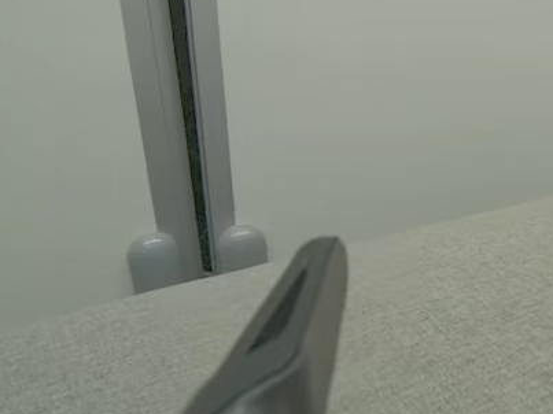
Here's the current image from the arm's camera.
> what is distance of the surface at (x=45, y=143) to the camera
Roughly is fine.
Approximately 563 mm.
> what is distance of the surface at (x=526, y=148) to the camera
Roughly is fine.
Approximately 677 mm.
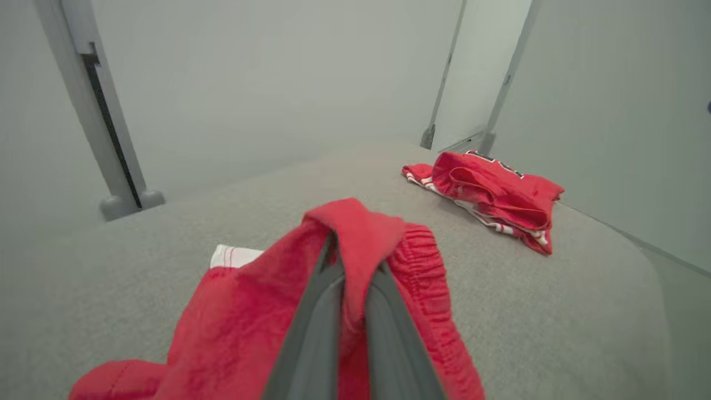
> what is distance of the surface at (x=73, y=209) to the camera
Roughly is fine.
Approximately 471 mm.
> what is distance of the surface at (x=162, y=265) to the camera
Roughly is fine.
Approximately 245 mm.
